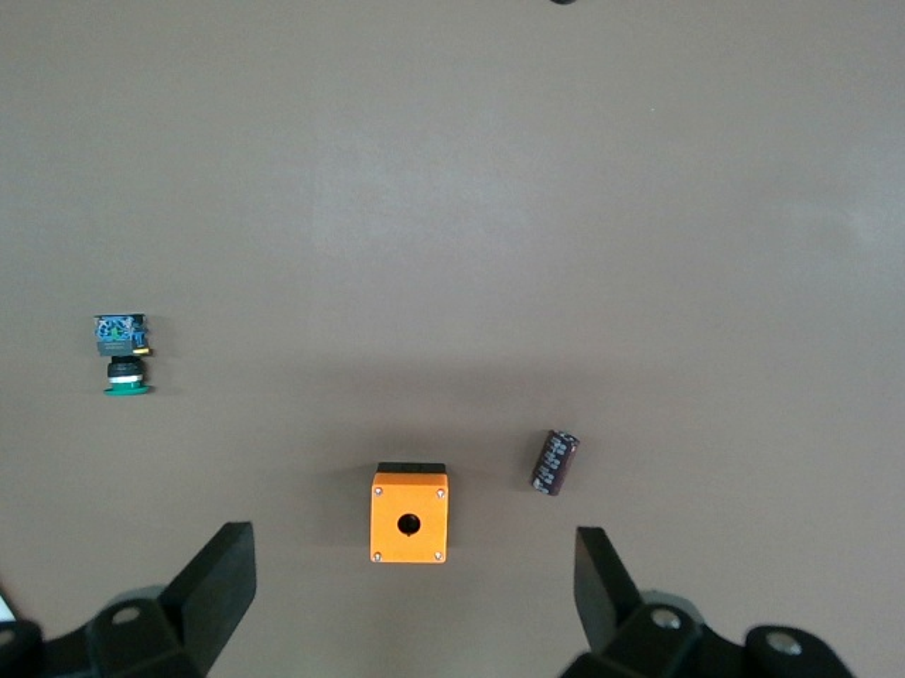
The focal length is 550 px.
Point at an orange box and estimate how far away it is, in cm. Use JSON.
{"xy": [410, 493], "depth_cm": 51.4}
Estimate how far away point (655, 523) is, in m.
0.595
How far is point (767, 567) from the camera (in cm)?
60.9
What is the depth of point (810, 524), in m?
0.605
